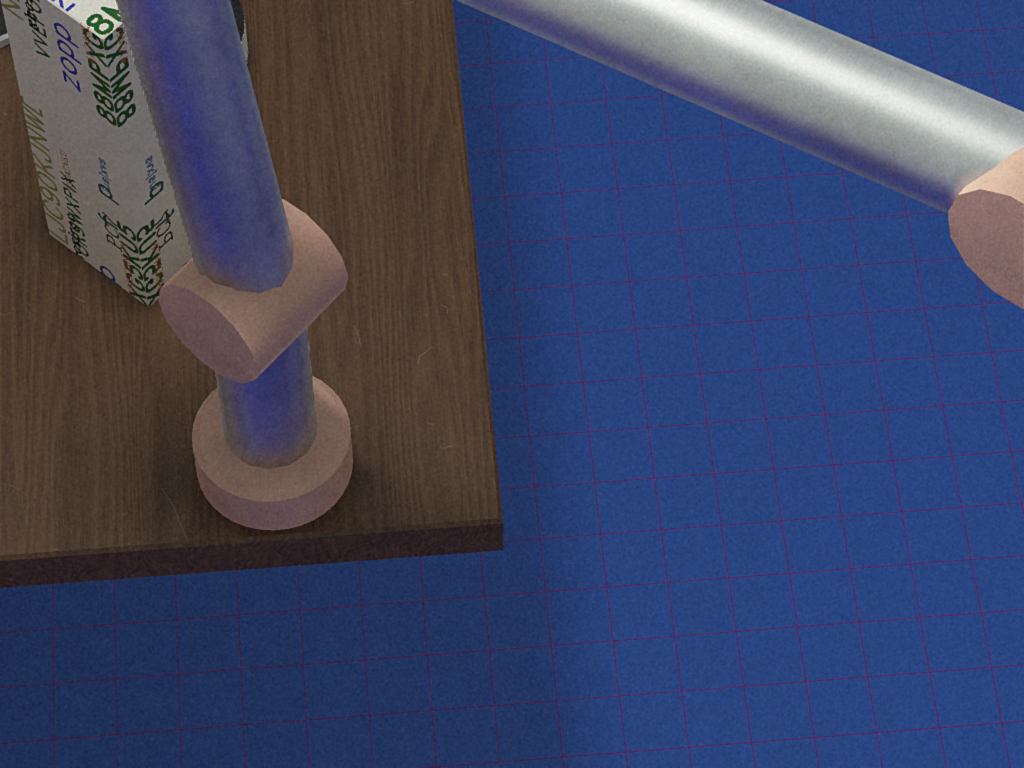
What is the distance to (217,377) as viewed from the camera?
59.74 inches

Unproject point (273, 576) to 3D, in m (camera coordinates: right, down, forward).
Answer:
(-0.171, 0.138, 2.324)

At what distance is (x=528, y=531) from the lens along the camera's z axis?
7.689ft

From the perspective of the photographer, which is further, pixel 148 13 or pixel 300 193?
pixel 300 193

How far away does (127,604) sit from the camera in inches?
91.01

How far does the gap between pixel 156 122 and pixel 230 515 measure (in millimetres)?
273

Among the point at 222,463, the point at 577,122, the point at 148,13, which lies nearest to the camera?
the point at 148,13

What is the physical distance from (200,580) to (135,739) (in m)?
0.13

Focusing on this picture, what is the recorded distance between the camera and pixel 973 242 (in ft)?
3.83

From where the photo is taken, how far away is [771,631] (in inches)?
90.49

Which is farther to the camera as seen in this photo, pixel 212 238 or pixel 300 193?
pixel 300 193

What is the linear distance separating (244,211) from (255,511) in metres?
0.21

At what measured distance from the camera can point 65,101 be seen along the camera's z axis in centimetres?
154.6

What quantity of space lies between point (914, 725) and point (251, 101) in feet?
3.39

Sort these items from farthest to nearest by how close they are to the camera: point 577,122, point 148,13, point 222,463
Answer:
point 577,122 > point 222,463 > point 148,13

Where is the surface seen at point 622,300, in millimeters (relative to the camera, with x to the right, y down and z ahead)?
(83, -63, 2453)

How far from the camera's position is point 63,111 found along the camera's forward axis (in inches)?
61.26

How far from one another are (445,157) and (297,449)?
0.729 feet

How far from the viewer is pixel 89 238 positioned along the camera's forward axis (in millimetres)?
1642

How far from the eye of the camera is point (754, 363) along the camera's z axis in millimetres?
2422

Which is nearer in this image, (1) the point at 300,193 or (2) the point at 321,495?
(2) the point at 321,495

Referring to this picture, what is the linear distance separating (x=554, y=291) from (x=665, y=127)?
0.18 metres

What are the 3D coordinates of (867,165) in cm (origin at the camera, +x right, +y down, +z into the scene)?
(12.8, -7.9, 116.9)
